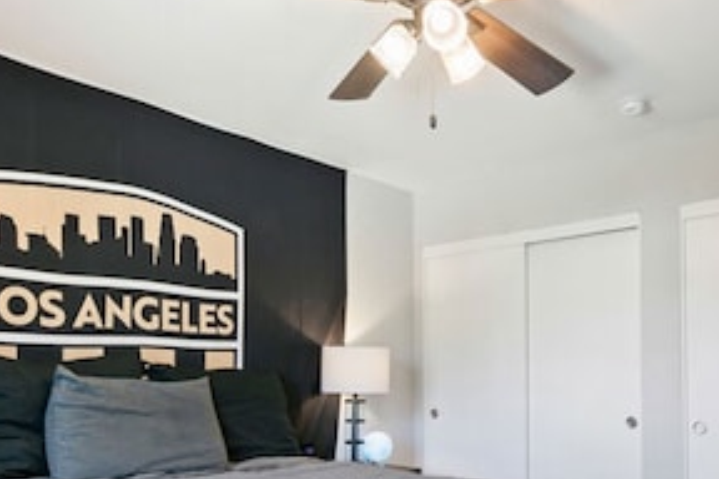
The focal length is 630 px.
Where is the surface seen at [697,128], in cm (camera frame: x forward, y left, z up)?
(310, -171, 55)

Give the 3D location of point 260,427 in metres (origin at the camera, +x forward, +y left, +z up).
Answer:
(2.92, 0.44, -0.89)

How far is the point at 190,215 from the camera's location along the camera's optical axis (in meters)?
3.30

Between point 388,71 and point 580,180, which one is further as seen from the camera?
point 580,180

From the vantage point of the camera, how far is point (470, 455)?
3.83 meters

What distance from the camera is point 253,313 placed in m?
3.48

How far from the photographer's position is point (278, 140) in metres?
3.67

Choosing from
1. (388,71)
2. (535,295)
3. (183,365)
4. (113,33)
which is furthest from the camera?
(535,295)

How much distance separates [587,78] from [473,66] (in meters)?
1.03

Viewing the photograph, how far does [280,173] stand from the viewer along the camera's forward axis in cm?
377

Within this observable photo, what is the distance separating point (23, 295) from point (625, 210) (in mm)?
2851

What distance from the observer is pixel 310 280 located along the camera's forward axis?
3799 millimetres

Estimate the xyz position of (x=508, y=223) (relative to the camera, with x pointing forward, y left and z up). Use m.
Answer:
(3.88, -0.94, 0.08)

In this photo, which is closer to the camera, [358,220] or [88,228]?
[88,228]

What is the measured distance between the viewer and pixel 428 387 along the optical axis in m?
4.16

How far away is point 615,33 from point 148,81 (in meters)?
1.94

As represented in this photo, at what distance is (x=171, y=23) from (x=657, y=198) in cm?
238

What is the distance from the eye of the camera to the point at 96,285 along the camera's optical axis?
2.90 metres

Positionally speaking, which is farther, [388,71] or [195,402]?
[195,402]

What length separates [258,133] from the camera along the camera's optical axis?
357 cm

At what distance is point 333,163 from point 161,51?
56.8 inches

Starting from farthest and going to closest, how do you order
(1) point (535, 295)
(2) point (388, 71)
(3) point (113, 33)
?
(1) point (535, 295) → (3) point (113, 33) → (2) point (388, 71)

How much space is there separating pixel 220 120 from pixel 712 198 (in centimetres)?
248
